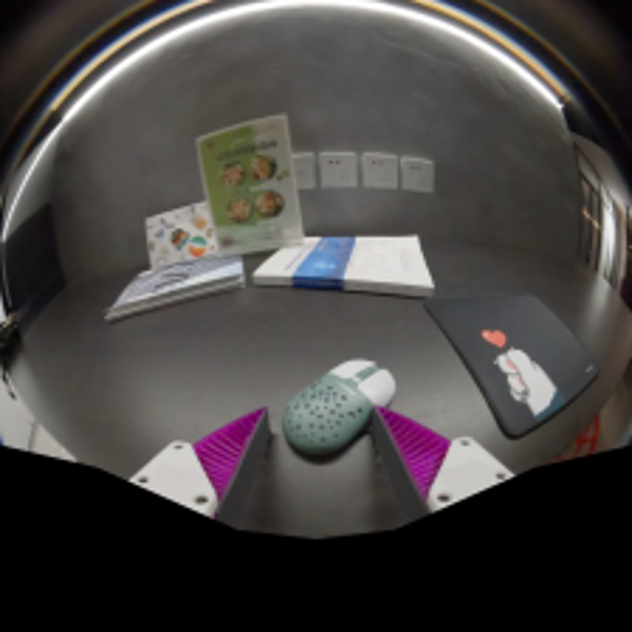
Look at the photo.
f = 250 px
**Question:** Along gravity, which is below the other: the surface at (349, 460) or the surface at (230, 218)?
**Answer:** The surface at (349, 460).

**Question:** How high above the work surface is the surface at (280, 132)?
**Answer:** 28.8 cm.

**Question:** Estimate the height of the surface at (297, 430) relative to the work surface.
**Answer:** 2.9 cm.

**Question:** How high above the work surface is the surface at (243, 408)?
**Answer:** 0.0 cm.

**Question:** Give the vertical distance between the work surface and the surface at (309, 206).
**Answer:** 10.3 cm.

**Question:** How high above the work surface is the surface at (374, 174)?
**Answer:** 18.5 cm.

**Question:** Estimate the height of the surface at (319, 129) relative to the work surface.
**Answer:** 30.3 cm.

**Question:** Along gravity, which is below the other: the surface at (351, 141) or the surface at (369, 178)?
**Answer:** The surface at (369, 178).

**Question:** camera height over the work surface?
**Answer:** 17.8 cm.

